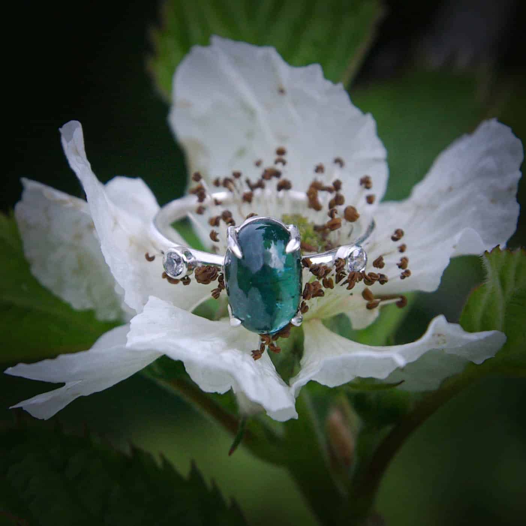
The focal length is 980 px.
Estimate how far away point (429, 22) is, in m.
0.140
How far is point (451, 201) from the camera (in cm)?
9.9
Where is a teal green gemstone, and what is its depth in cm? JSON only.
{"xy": [263, 277], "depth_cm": 8.1}
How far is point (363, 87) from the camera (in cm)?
13.1
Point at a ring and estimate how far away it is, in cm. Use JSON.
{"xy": [253, 262], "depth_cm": 8.1}
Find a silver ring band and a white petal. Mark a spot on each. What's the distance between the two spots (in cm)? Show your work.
Silver ring band: at (218, 259), depth ≈ 8.8 cm
White petal: at (269, 117), depth ≈ 10.7 cm
Difference across the image ≈ 1.6 cm
Depth difference = 10.7 - 8.8 = 1.9 cm
Distance = √(difference across the image² + depth difference²) = √(1.6² + 1.9²) = 2.5 cm
